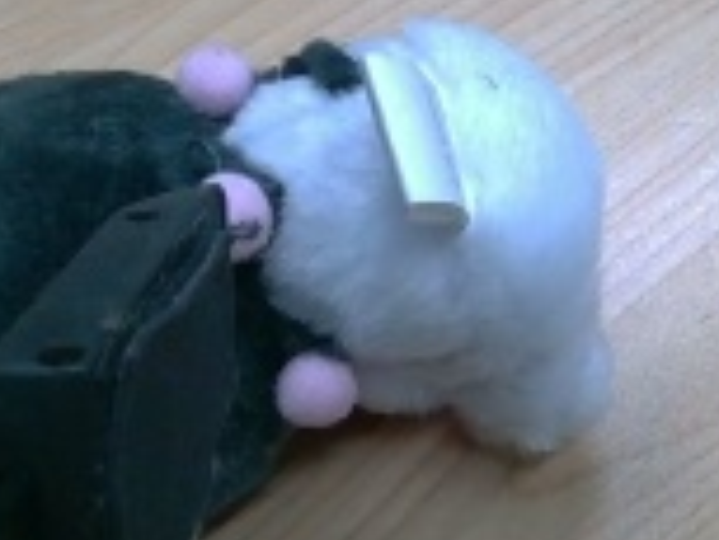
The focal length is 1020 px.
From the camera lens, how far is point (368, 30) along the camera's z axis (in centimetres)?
21.2

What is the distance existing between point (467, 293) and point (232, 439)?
36 mm

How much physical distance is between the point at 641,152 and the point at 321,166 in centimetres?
8.6

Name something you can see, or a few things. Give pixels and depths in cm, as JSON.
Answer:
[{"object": "fluffy grey-and-white plush toy", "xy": [368, 223], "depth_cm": 11.9}]

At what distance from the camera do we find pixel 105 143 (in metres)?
0.130

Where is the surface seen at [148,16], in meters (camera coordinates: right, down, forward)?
(-0.045, -0.055, 0.220)

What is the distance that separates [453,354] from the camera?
0.127 m

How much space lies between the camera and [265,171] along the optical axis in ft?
0.409

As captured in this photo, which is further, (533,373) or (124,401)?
(533,373)

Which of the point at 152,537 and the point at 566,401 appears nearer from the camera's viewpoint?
the point at 152,537

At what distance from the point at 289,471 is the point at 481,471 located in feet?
0.093

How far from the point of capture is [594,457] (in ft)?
0.495

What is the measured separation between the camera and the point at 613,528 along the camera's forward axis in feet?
0.474

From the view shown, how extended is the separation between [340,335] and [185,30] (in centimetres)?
11.2

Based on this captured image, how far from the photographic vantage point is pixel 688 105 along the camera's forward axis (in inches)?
7.53

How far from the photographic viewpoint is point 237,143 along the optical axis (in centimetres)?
13.1

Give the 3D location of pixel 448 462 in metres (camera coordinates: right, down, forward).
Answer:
(0.013, 0.028, 0.153)
